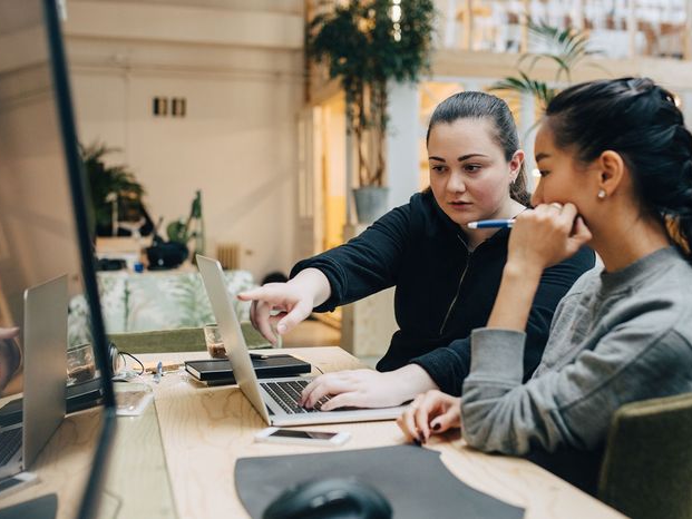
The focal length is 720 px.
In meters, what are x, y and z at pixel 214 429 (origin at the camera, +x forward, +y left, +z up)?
(1.15, 0.21, -0.27)

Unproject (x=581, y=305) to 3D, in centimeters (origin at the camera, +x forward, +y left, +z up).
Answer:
(119, -39, -8)

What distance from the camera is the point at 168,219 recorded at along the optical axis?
8.82m

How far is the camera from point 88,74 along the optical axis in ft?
27.9

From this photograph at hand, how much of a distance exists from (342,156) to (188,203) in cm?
200

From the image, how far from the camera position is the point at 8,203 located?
0.32 m

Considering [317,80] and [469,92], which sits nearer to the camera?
[469,92]

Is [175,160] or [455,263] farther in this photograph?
[175,160]

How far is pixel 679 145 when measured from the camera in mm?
1055

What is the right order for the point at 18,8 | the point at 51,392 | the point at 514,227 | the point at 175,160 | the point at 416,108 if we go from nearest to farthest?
the point at 18,8
the point at 51,392
the point at 514,227
the point at 416,108
the point at 175,160

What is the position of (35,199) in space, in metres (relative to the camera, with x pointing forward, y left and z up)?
(0.36, 0.15, 0.03)

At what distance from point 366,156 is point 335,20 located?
151 cm

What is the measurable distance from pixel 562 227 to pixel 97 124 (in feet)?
27.6

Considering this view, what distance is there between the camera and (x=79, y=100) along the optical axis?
8.49 meters

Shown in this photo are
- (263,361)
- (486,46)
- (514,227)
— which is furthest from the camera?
(486,46)

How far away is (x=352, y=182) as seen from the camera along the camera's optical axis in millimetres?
7336

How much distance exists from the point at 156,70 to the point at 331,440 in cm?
836

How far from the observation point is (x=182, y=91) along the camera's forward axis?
28.9ft

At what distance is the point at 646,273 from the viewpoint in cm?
102

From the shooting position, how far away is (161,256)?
4.95m

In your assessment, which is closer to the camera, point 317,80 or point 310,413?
point 310,413

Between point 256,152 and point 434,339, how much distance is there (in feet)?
25.0

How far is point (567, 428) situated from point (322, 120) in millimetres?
7781
